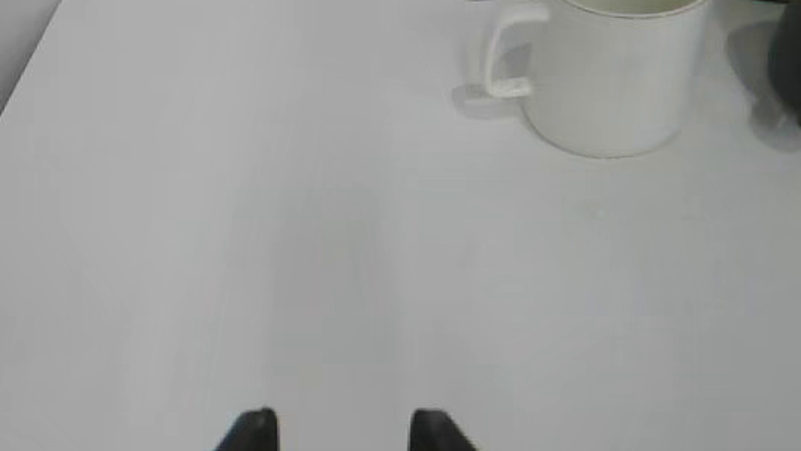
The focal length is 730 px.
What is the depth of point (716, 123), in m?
0.43
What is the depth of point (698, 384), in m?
0.32
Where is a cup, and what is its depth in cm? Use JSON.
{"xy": [614, 45], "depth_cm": 35.9}
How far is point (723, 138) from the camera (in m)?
0.42
